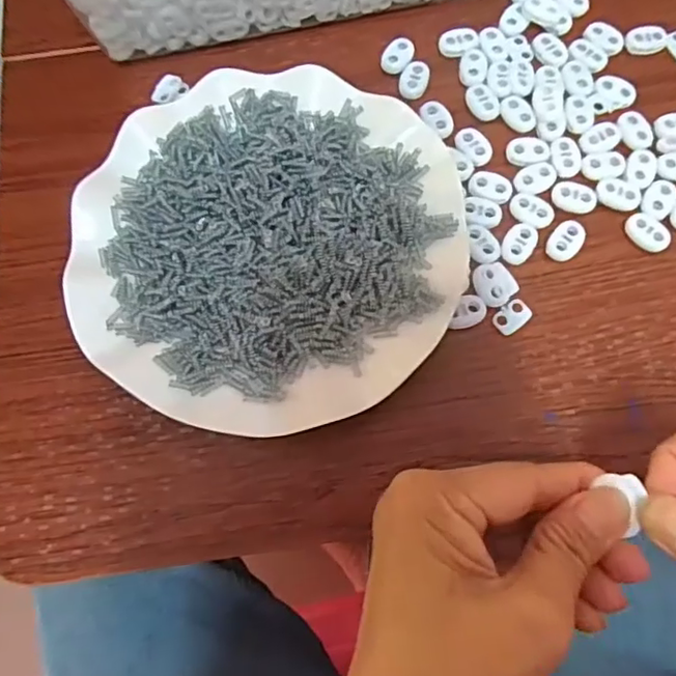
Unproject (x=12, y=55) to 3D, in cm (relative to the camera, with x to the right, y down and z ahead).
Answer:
(-19.2, -16.7, 35.8)

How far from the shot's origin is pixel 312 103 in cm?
31.0

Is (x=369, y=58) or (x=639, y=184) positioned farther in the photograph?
(x=369, y=58)

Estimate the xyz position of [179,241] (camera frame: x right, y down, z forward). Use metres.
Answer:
(-0.077, -0.047, 0.294)

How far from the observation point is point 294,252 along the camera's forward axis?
28.9 cm

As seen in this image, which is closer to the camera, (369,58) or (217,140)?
(217,140)

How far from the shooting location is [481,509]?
0.199 m

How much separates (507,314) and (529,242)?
0.130 feet

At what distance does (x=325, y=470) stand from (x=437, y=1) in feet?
0.914

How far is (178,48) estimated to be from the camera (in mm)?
343

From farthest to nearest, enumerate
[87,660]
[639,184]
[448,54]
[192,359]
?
[87,660] → [448,54] → [639,184] → [192,359]

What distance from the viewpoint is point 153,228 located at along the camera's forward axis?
0.296 metres

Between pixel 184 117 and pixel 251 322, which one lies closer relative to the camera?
pixel 251 322

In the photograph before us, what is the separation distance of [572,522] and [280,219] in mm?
186

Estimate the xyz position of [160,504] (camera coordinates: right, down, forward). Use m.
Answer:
(-0.082, 0.077, 0.280)

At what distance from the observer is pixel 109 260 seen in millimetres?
292

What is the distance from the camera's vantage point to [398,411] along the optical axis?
0.938ft

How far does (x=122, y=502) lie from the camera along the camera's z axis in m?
0.280

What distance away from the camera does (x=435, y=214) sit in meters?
0.289

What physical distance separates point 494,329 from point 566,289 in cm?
4.3

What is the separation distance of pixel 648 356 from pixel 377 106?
18.3 centimetres

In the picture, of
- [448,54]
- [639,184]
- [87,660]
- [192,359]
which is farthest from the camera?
[87,660]

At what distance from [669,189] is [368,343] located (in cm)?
17.6
